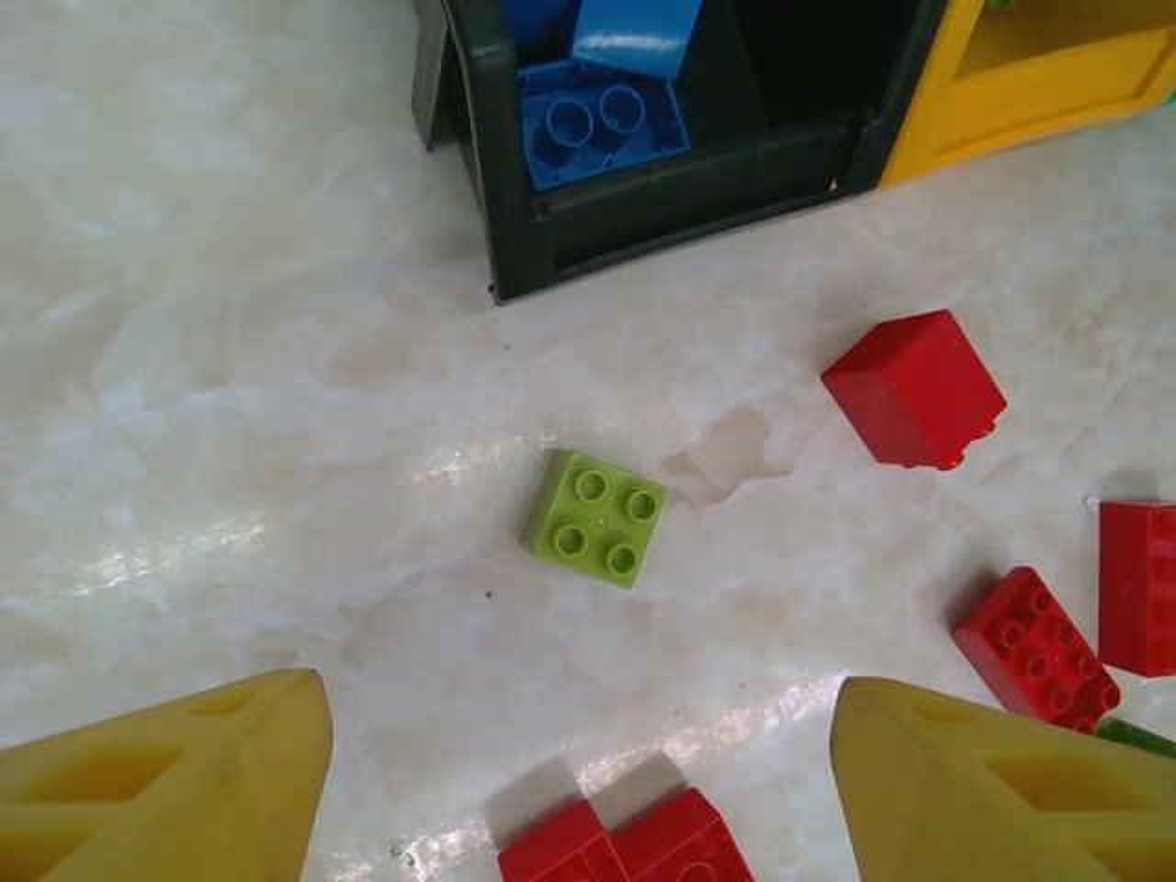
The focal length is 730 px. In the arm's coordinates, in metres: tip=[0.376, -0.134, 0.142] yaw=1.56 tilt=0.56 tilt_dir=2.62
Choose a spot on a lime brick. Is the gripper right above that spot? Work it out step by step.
Lime brick: pixel (598, 517)
Going straight down, the gripper lands at: (455, 574)
Gap right in the picture ~ 0.037 m
Gap up in the picture ~ 0.017 m
Picture right, in the arm's axes = (cos(yaw), sin(yaw)) = (cos(1.56), sin(1.56)) = (0.011, 1.000)
Picture up, in the arm's axes = (-sin(yaw), cos(yaw)) = (-1.000, 0.011)
Move = gap right * picture right + gap up * picture up = 0.037 * (0.011, 1.000) + 0.017 * (-1.000, 0.011) = (-0.017, 0.037) m
New position = tip + move = (0.376, -0.134) + (-0.017, 0.037) = (0.359, -0.097) m
Length of the move = sqrt((-0.017)**2 + 0.037**2) = 0.041 m
Lined up (within 0.02 m)? 0.041 >= 0.02, so no
